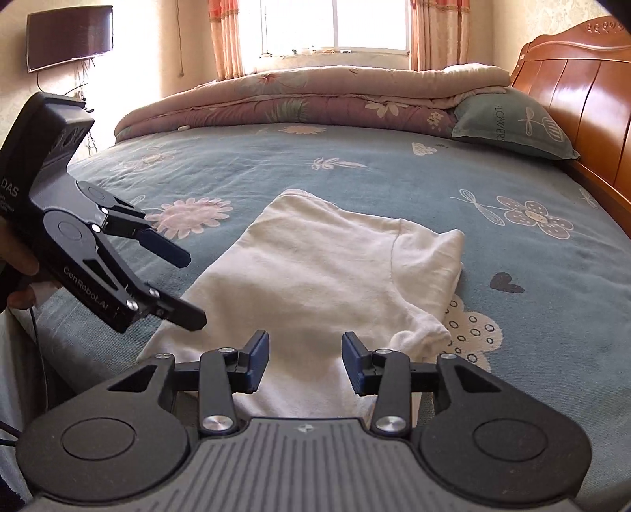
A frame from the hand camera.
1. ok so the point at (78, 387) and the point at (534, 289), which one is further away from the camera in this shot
point at (534, 289)
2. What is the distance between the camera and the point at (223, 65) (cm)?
220.4
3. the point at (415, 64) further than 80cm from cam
yep
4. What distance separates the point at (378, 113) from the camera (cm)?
88.6
